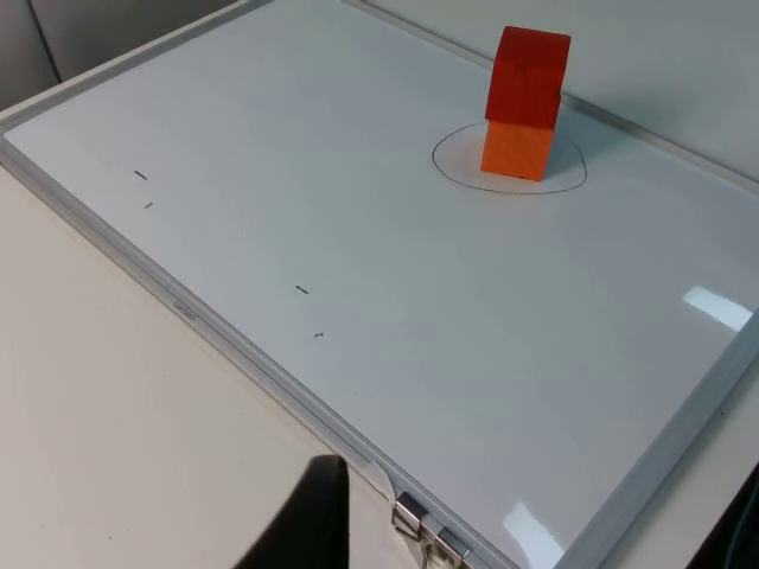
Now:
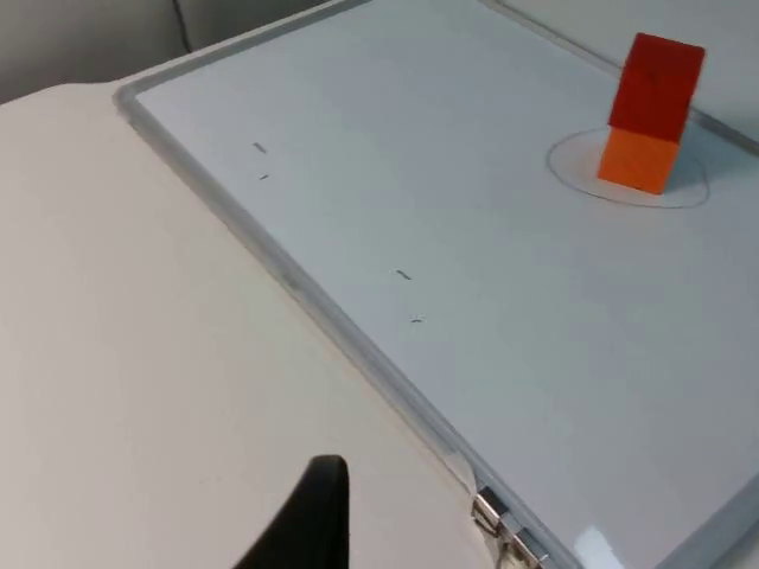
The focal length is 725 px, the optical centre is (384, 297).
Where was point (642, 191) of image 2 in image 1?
[526, 180]
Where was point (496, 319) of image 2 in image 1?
[398, 323]
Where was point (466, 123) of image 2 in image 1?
[351, 130]
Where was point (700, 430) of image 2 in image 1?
[602, 407]
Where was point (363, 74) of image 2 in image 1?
[242, 89]
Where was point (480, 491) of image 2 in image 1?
[399, 497]
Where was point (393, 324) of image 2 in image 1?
[296, 340]
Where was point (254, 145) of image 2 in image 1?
[135, 173]
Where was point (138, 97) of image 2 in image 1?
[6, 136]
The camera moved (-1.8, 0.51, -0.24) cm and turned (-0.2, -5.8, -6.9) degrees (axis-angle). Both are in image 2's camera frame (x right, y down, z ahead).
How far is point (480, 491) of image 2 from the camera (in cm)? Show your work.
In image 1: (399, 497)
Lens distortion: small
With the camera's turn undone = (399, 497) rotated by (0.2, 5.8, 6.9) degrees = (448, 500)
Shift in x = 448 - 480 = -32 px
Pixels from centre = 448 - 384 = 64 px
Depth = (focal length * move right - pixels from centre * move ahead) / shift = (725 * (-1.8) - 64 * (-0.24)) / (-32) = (-1305 - (-15.36)) / (-32) = -1289.64 / (-32) = 40.3 cm
